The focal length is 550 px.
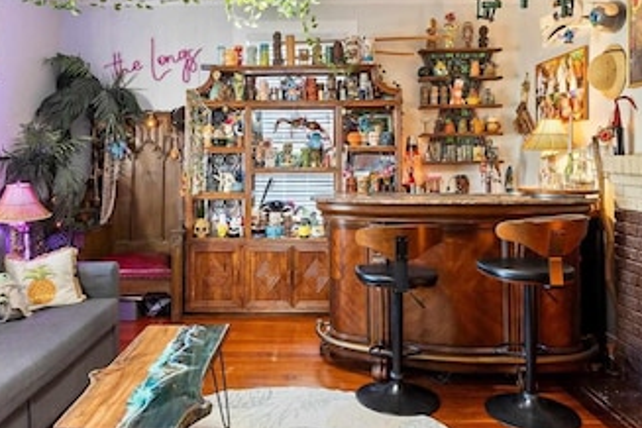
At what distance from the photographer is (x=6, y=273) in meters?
3.30

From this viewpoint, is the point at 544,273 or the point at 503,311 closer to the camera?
the point at 544,273

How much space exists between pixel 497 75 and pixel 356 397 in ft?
10.8

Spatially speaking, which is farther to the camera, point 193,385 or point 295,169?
point 295,169

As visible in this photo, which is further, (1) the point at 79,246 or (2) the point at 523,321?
(1) the point at 79,246

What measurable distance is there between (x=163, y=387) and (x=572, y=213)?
2.52 m

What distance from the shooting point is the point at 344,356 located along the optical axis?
3.67 meters

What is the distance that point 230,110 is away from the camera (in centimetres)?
487

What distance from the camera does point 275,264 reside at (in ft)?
15.6

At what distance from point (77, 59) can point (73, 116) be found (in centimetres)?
59

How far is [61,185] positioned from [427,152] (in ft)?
10.5

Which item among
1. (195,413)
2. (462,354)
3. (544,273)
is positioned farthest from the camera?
(462,354)

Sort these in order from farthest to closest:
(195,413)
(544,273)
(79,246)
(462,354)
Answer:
(79,246)
(462,354)
(544,273)
(195,413)

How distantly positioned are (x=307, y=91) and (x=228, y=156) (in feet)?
3.05

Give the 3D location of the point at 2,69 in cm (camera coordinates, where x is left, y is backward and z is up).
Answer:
(252, -410, 115)

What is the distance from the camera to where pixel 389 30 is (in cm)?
515

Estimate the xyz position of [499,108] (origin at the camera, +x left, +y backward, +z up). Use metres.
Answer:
(-1.67, -5.22, 1.01)

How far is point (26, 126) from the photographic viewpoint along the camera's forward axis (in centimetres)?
440

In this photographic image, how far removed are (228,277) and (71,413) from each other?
2.87m

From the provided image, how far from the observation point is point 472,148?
16.9ft

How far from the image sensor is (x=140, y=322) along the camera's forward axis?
4.65 meters

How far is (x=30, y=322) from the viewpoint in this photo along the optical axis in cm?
302

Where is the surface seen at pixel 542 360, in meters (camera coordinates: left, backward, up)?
(-1.29, -3.41, -0.84)
